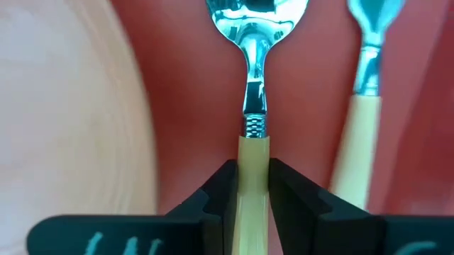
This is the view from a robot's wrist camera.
Can you confirm the fork seen at <365, 78> lies to the right of the end effector? Return a boolean.
=> True
From the wrist camera's point of view, how high or low is the fork seen at <365, 78> relative to the gripper's aim in centimeters? A rough figure will do.
=> Up 4 cm.
Does the robot need to move its hand up or down, as its camera sees things, to point at the spoon seen at <253, 42>?
=> Up.
